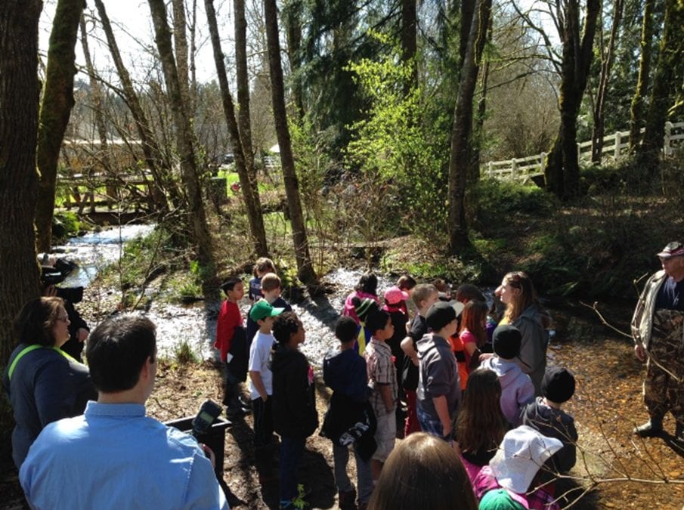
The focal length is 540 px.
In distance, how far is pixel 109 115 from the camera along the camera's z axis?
13.0m

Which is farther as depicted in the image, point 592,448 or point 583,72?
point 583,72

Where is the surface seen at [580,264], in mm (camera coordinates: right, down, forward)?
(4843, 184, 11070)

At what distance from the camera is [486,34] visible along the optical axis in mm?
14453

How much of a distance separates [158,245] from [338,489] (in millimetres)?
5858

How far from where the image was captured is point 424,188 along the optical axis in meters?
13.6

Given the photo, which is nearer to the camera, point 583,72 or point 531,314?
point 531,314

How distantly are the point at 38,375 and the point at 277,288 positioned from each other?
2792 mm

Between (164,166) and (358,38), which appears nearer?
(164,166)

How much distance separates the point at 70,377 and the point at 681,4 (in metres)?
17.6

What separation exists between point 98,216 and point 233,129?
522 inches

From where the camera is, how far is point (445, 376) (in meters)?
3.99

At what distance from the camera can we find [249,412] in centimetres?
616

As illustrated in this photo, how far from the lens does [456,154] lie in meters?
12.6

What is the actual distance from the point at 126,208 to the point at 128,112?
2.91 meters

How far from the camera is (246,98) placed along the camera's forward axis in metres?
13.0

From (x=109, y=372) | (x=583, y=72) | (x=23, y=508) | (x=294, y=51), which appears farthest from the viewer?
(x=294, y=51)

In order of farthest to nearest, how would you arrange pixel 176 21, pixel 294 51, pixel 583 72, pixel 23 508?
pixel 294 51 > pixel 583 72 > pixel 176 21 > pixel 23 508

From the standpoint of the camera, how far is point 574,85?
16234mm

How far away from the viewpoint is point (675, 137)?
15.9 m

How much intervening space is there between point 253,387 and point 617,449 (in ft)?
11.7

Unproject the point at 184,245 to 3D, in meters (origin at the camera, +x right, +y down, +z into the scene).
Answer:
(-4.25, -0.26, 14.63)

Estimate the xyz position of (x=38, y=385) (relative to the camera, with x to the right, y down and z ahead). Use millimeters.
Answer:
(-1688, 728, 3031)
